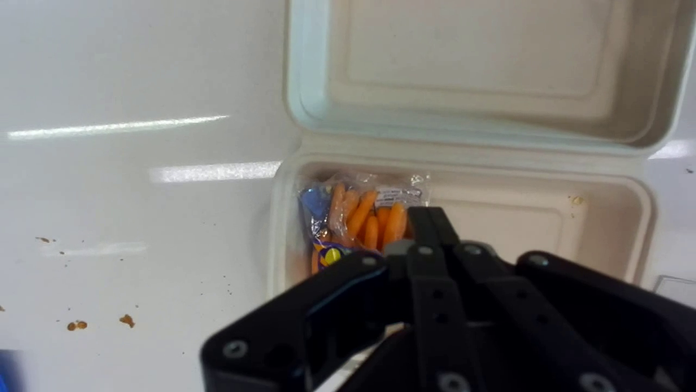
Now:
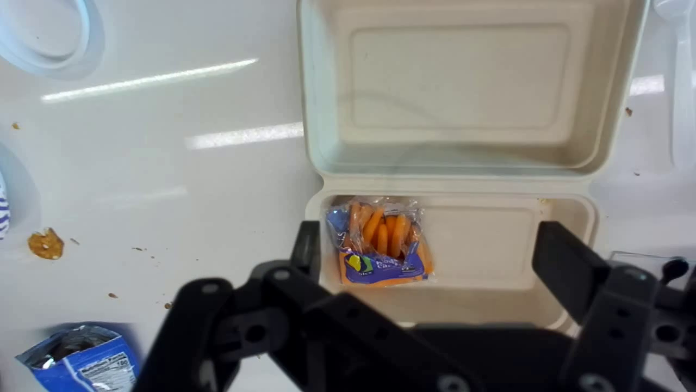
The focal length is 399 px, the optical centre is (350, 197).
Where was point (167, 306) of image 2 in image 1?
[72, 327]
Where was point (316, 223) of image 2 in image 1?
on the gripper
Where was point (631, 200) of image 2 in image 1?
[681, 204]
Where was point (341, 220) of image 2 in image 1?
[320, 203]
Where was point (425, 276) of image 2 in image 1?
hidden
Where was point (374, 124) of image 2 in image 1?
[372, 80]
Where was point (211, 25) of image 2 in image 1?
out of view
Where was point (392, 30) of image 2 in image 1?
out of view
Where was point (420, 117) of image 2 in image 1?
[430, 75]
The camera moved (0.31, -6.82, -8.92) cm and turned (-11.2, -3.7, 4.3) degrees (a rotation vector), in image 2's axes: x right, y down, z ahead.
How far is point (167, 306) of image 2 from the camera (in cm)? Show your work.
In image 1: (72, 327)
Lens distortion: small
Corrected for the turn = (72, 327) rotated by (11.2, 3.7, -4.3) degrees = (127, 259)
Parallax in y = 259 - 306 = -47 px
Pixels from centre = 259 - 197 = 62 px
Depth = (focal length × move down - pixels from centre × move ahead) / parallax = (399 × (-6.82) - 62 × (-8.92)) / (-47) = (-2721.18 - (-553.04)) / (-47) = -2168.14 / (-47) = 46.1 cm
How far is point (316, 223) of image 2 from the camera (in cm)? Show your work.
In image 1: it moves with the camera, so can't triangulate
Estimated depth ≈ 15.3 cm
